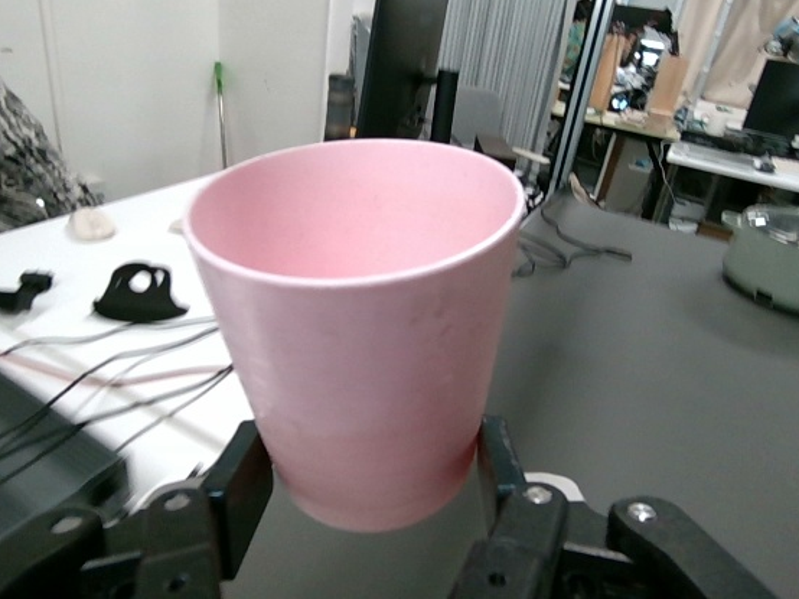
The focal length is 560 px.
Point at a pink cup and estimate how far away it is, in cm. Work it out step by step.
Pixel: (355, 259)
Edge pixels: (301, 507), (368, 141)
Size in the image = √((368 − 301)² + (507 − 141)²) = 372 px
True size ≈ 9.5 cm
Depth = focal length × true size ÷ size in the image = 560 × 9.5 ÷ 372 = 14.3 cm
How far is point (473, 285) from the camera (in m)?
0.10
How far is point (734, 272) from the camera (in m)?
1.11
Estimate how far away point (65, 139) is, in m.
2.05
